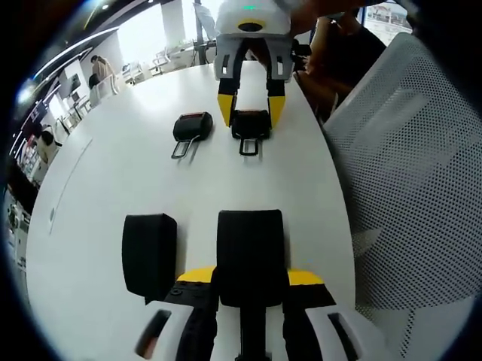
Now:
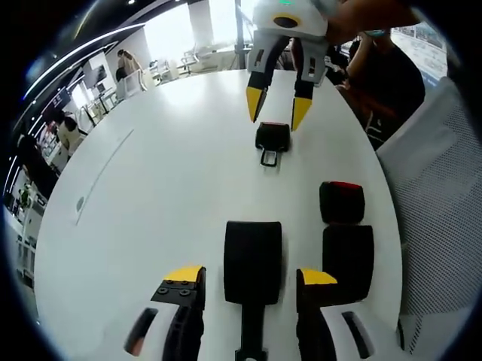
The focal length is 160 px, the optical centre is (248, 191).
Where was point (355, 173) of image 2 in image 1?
[284, 151]
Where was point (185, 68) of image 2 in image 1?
[157, 69]
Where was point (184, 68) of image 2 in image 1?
[155, 69]
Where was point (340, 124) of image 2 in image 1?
hidden
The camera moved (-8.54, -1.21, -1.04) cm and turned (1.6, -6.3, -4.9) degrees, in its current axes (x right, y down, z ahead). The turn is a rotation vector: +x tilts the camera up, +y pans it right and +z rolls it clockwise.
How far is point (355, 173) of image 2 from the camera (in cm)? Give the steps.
Same point in image 1: (284, 151)
Lens distortion: too large to triangulate
Depth by eye ≈ 18.7 cm
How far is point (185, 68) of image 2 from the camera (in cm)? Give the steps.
Same point in image 1: (157, 69)
Lens distortion: too large to triangulate
Depth by eye ≈ 271.3 cm
